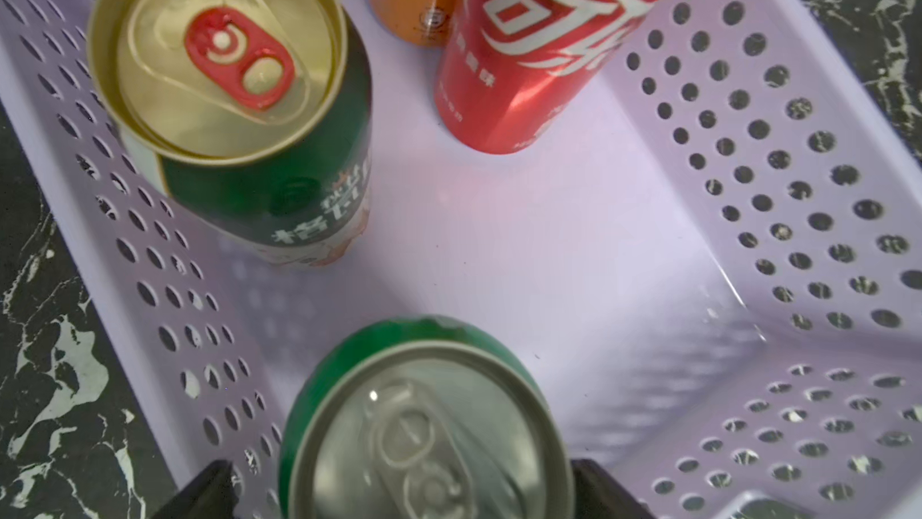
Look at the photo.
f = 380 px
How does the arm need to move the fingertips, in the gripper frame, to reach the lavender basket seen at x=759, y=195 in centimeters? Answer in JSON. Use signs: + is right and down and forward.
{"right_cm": 16.7, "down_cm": -3.3, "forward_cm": 11.2}
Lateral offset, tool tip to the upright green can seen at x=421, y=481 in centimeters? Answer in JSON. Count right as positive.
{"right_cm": 0.3}
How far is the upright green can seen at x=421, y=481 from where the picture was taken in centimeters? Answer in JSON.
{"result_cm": 7.6}
